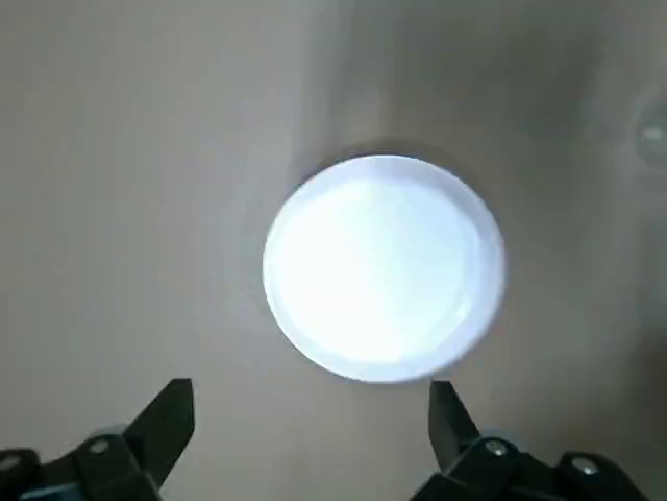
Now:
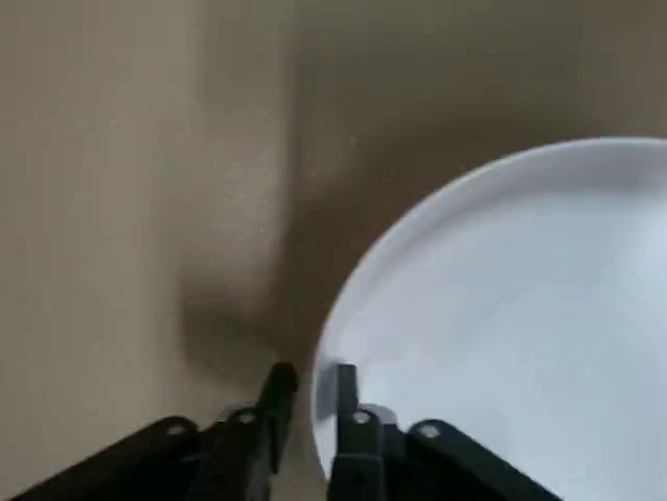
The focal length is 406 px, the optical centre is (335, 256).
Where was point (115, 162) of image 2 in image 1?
[163, 151]
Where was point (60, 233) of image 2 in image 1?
[137, 183]
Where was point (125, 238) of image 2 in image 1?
[166, 186]
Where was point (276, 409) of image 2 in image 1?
on the gripper
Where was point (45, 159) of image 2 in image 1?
[132, 149]
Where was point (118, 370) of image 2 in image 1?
[160, 250]
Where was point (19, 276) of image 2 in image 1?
[116, 203]
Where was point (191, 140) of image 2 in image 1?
[198, 143]
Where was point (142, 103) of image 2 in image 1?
[176, 126]
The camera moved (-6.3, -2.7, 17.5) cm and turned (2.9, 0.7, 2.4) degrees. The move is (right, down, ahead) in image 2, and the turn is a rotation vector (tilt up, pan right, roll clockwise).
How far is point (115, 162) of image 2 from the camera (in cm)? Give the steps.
In image 1: (163, 151)
Lens distortion: small
Corrected for the turn = (163, 151) rotated by (-2.9, -0.7, -2.4) degrees = (155, 179)
Parallax in x = 155 - 115 = 40 px
Pixels from centre = 155 - 335 = -180 px
Depth = (focal length · move right - pixels from centre · move ahead) / parallax = (406 · (-6.3) - (-180) · 17.5) / 40 = (-2557.8 - (-3150)) / 40 = 592.2 / 40 = 14.8 cm
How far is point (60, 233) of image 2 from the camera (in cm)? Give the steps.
In image 1: (137, 183)
Lens distortion: small
Corrected for the turn = (137, 183) rotated by (-2.9, -0.7, -2.4) degrees = (130, 212)
Parallax in x = 130 - 60 = 70 px
Pixels from centre = 130 - 335 = -205 px
Depth = (focal length · move right - pixels from centre · move ahead) / parallax = (406 · (-6.3) - (-205) · 17.5) / 70 = (-2557.8 - (-3587.5)) / 70 = 1029.7 / 70 = 14.7 cm
